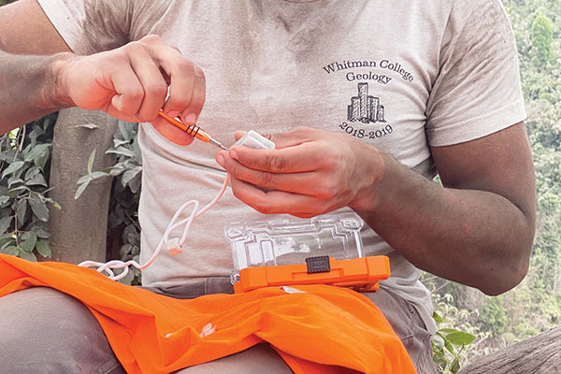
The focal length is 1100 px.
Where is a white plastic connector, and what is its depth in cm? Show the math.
Position in the image: (255, 141)
Edges: (239, 138), (274, 144)
Apparent size = sqrt((274 - 239)^2 + (144 - 138)^2) = 36 px
True size: about 3.7 cm
Distance = focal length * true size / apparent size = 1100 * 3.7 / 36 = 113.1 cm
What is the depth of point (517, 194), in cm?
141.4
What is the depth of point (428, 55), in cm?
143.3
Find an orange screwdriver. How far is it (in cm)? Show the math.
Position in the image: (192, 130)
Edges: (158, 112), (227, 149)
Apparent size = sqrt((227 - 158)^2 + (149 - 112)^2) = 78 px
True size: about 8.9 cm
Distance = focal length * true size / apparent size = 1100 * 8.9 / 78 = 125.5 cm
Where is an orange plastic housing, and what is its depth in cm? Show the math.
Position in the image: (335, 277)
Edges: (234, 284), (389, 269)
Apparent size = sqrt((389 - 234)^2 + (284 - 269)^2) = 156 px
True size: about 17.8 cm
Distance = focal length * true size / apparent size = 1100 * 17.8 / 156 = 125.5 cm
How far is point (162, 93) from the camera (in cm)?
118.3
